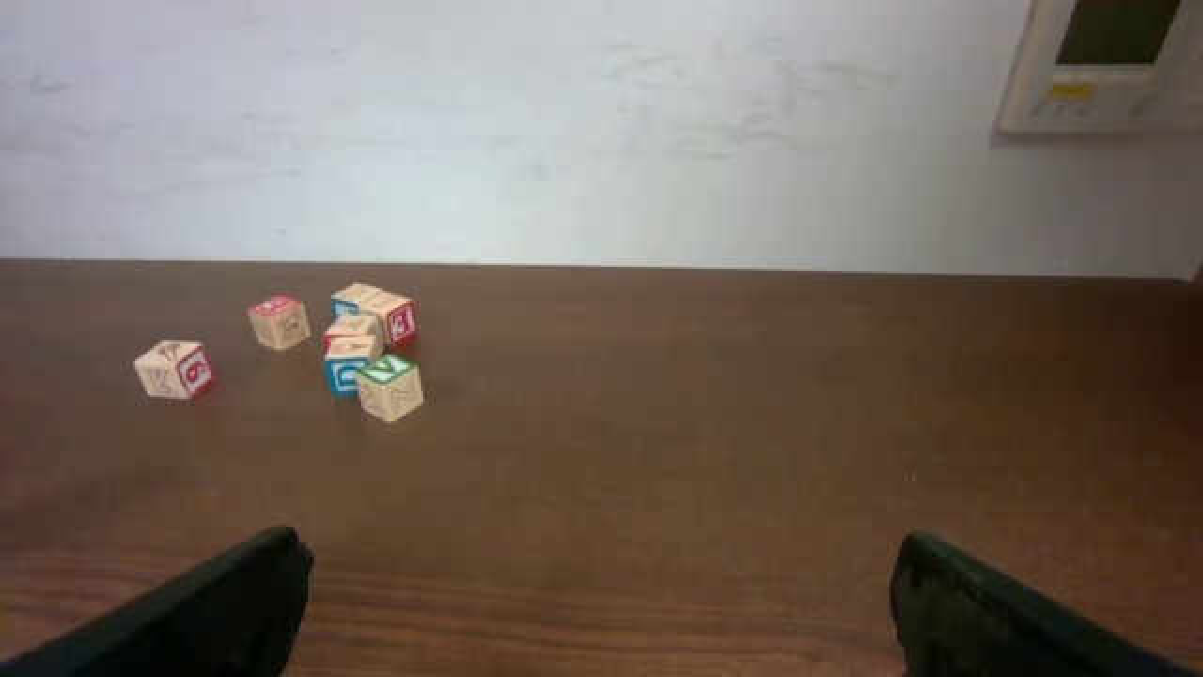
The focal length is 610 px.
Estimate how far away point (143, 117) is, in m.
0.578
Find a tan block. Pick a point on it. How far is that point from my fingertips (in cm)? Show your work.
Where the fingertips would meet: at (594, 560), depth ≈ 9.5 cm
Tan block: at (277, 316), depth ≈ 47.7 cm
Forward = object depth − fingertip depth = 47.7 − 9.5 = 38.2 cm
Right of the fingertips ≈ -25.0 cm
Down from the fingertips ≈ -5.0 cm
Total distance = √(forward² + right² + down²) = √(38.2² + (-25.0)² + (-5.0)²) = 45.9 cm
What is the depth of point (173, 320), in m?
0.531
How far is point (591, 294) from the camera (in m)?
0.580
